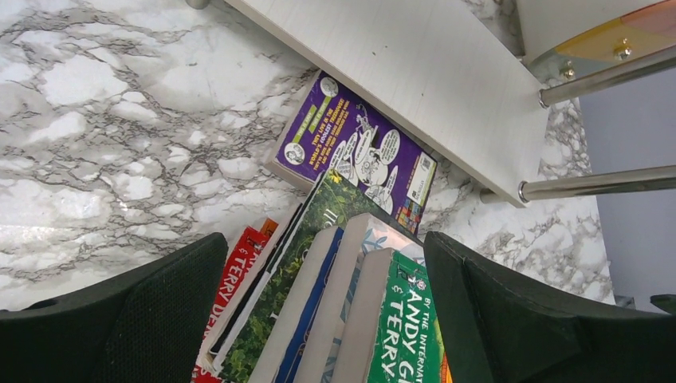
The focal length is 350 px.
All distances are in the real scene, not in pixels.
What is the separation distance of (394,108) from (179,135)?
0.717 feet

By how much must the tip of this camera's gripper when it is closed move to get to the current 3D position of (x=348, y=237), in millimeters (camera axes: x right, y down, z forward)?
(12, 7, 64)

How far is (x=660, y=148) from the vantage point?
64.6 centimetres

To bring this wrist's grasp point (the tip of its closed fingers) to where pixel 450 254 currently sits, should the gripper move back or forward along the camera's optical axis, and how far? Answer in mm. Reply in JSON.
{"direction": "back", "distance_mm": 34}

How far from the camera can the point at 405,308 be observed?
0.581 ft

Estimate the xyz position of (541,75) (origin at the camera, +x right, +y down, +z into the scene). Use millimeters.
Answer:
(329, -198, 562)

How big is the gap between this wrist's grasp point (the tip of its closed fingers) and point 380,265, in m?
0.048

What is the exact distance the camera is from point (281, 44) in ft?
1.257

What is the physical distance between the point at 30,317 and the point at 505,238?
1.931 ft

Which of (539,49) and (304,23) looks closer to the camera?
(304,23)

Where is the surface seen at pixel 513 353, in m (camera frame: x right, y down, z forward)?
(0.038, 0.034, 0.075)

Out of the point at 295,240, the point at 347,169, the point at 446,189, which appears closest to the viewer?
the point at 295,240

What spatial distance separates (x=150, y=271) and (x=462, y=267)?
91 millimetres

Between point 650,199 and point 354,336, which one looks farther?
point 650,199

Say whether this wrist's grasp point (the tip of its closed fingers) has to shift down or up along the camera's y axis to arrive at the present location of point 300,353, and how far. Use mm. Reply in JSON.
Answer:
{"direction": "down", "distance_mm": 67}

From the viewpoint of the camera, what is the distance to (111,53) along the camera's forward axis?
11.81 inches

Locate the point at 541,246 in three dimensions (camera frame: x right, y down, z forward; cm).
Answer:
(35.0, 8.8, 59.9)

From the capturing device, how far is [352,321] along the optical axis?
0.177 m

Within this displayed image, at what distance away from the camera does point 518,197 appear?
469 mm

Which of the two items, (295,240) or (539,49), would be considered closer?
(295,240)

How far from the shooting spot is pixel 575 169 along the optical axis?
26.89 inches

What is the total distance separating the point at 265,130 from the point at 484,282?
0.313 m

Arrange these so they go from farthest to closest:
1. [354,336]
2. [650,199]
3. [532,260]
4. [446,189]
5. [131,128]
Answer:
[650,199], [532,260], [446,189], [131,128], [354,336]

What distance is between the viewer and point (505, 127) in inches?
18.43

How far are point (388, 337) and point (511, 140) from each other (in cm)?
39.9

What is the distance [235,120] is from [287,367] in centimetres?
25.0

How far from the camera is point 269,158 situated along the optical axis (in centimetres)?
35.0
